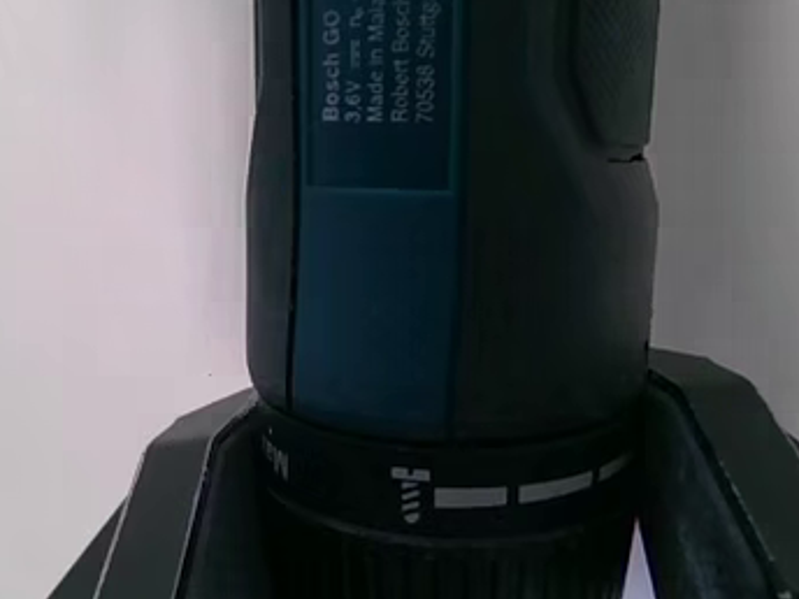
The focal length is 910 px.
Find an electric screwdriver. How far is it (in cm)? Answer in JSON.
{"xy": [456, 221], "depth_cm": 7.0}
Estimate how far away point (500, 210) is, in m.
0.069
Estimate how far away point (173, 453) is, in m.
0.080
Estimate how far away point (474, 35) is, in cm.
6.6
